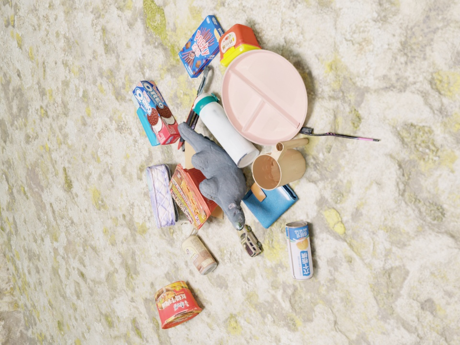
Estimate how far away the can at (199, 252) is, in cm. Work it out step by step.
Endpoints: (186, 238), (210, 272)
Actual size: about 12.5 cm
Size in pixels = sqrt((210 - 186)^2 + (272 - 238)^2) = 42 px
Focal length: about 440 px
Depth = focal length * actual size / size in pixels = 440 * 12.5 / 42 = 131.0 cm
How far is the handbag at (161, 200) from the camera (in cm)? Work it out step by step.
Endpoints: (156, 165), (167, 226)
Actual size: about 19.4 cm
Size in pixels = sqrt((167 - 156)^2 + (226 - 165)^2) = 62 px
Depth = focal length * actual size / size in pixels = 440 * 19.4 / 62 = 137.7 cm
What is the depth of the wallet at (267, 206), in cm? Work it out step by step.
Endpoints: (255, 216), (288, 185)
Actual size: about 11.6 cm
Size in pixels = sqrt((288 - 255)^2 + (216 - 185)^2) = 45 px
Depth = focal length * actual size / size in pixels = 440 * 11.6 / 45 = 113.4 cm
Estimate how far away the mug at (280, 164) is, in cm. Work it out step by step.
Endpoints: (252, 164), (307, 143)
Actual size: about 13.6 cm
Size in pixels = sqrt((307 - 252)^2 + (164 - 143)^2) = 59 px
Depth = focal length * actual size / size in pixels = 440 * 13.6 / 59 = 101.4 cm
